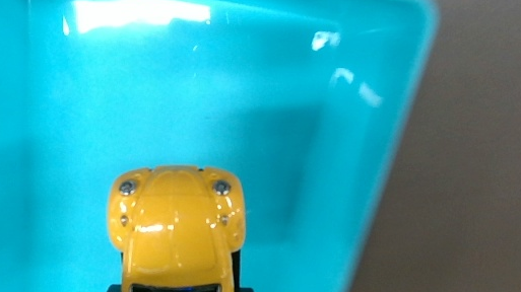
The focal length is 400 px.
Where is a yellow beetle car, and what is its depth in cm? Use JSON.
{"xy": [176, 216], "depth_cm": 13.5}
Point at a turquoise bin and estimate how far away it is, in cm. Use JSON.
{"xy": [83, 59], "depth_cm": 28.4}
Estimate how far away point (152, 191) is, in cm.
14.1
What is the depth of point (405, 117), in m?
0.296
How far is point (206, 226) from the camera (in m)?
0.135
